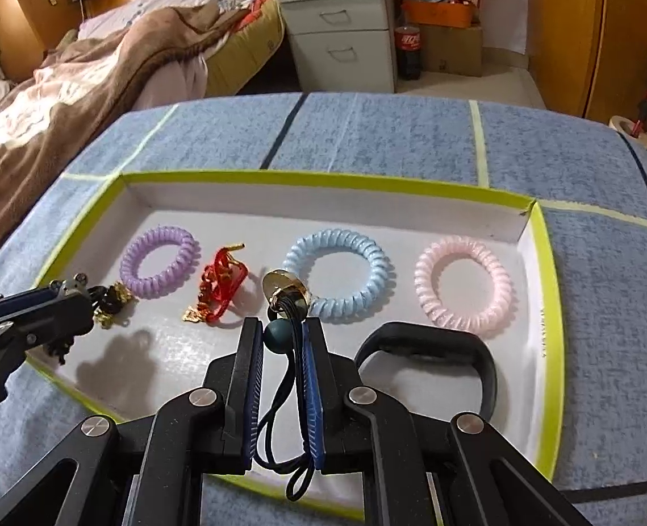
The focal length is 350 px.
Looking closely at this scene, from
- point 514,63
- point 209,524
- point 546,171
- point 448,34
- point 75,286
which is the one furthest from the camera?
point 514,63

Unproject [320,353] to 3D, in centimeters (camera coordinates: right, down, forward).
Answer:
(0.0, 2.4, 9.2)

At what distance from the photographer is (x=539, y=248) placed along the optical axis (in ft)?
0.475

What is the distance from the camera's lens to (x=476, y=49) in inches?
45.10

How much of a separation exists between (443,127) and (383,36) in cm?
104.8

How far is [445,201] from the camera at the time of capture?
172 millimetres

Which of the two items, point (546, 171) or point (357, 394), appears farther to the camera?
point (546, 171)

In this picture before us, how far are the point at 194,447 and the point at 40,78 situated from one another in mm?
1875

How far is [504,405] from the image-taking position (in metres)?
0.130

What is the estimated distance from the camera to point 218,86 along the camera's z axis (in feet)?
2.784

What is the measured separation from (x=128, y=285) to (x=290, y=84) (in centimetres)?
135.7

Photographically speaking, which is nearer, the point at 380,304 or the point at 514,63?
the point at 380,304

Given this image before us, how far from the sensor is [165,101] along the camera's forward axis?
0.635 m

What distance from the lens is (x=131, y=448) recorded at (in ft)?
0.195

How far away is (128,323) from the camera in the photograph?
17.9 centimetres

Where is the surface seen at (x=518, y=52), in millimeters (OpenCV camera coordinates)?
(951, -942, 1229)

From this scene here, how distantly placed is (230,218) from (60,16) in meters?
2.333

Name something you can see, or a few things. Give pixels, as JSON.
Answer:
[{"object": "black strap band", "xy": [430, 355]}, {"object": "blue coil band", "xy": [341, 280]}, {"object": "black cord tie", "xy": [287, 406]}]
